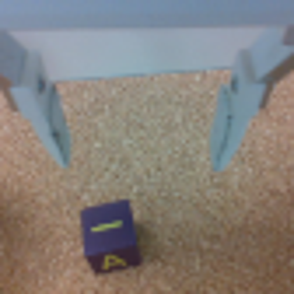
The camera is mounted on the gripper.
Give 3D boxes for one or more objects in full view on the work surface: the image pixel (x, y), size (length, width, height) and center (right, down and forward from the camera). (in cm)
1. dark purple cube: [110, 243], [3.5, 3.5, 3.5], [-2.4, 6.4, 25.7] cm

